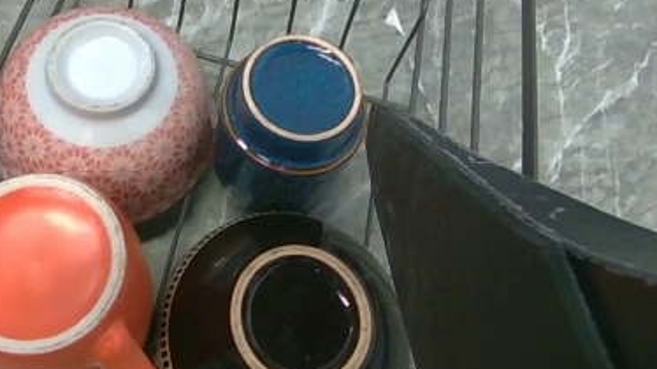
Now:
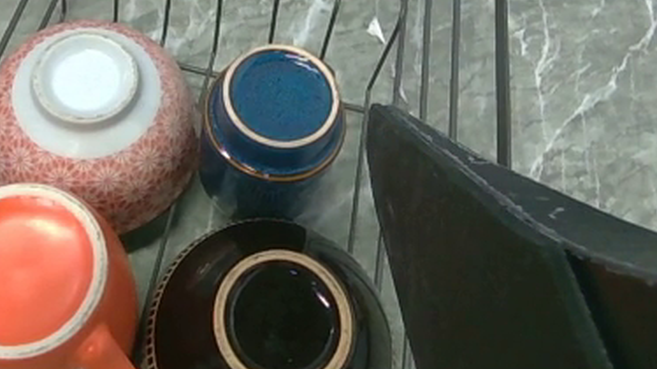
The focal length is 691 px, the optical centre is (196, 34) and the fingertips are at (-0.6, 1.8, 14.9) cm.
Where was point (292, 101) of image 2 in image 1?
[314, 94]
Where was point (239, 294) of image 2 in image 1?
[257, 289]
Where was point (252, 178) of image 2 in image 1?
[269, 171]
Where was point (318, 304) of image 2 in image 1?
[337, 302]
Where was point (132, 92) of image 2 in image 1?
[149, 80]
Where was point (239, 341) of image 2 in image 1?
[256, 338]
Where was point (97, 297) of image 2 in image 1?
[115, 292]
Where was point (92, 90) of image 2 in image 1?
[108, 78]
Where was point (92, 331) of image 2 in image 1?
[109, 326]
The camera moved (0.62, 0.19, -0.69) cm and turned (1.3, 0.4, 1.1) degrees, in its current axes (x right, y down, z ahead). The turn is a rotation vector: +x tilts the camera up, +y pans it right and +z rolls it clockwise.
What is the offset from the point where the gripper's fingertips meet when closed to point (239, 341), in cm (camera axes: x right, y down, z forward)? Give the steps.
In image 1: (256, 338)
Lens distortion: small
With the camera's turn undone = (256, 338) rotated by (-1.3, -0.4, -1.1) degrees = (258, 356)
Shift in x = 258 - 239 = 19 px
Pixels from centre = 258 - 196 = 62 px
Depth = (focal length · move right - pixels from centre · move ahead) / shift = (691 · 0.62 - 62 · (-0.69)) / 19 = (428.42 - (-42.78)) / 19 = 471.2 / 19 = 24.8 cm
Right of the camera = (x - centre x) · depth / focal length = (239 - 196) · 24.8 / 691 = 1.5 cm
Down from the camera = (y - centre y) · depth / focal length = (341 - 34) · 24.8 / 691 = 11.0 cm
Offset = (right, down, depth) - fingertips = (1.5, 11.0, 24.8) - (-0.6, 1.8, 14.9) = (2.1, 9.2, 9.9) cm
Between the fingers? no
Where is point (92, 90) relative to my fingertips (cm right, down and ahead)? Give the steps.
In image 1: (108, 78)
Lens distortion: small
With the camera's turn undone = (108, 78) rotated by (-1.3, -0.4, -1.1) degrees = (104, 96)
Shift in x = 104 - 92 = 12 px
Pixels from centre = 104 - 196 = -92 px
Depth = (focal length · move right - pixels from centre · move ahead) / shift = (691 · 0.62 - (-92) · (-0.69)) / 12 = (428.42 - 63.48) / 12 = 364.94 / 12 = 30.4 cm
Right of the camera = (x - centre x) · depth / focal length = (92 - 196) · 30.4 / 691 = -4.6 cm
Down from the camera = (y - centre y) · depth / focal length = (90 - 34) · 30.4 / 691 = 2.5 cm
Offset = (right, down, depth) - fingertips = (-4.6, 2.5, 30.4) - (-0.6, 1.8, 14.9) = (-4.0, 0.7, 15.5) cm
Between the fingers? no
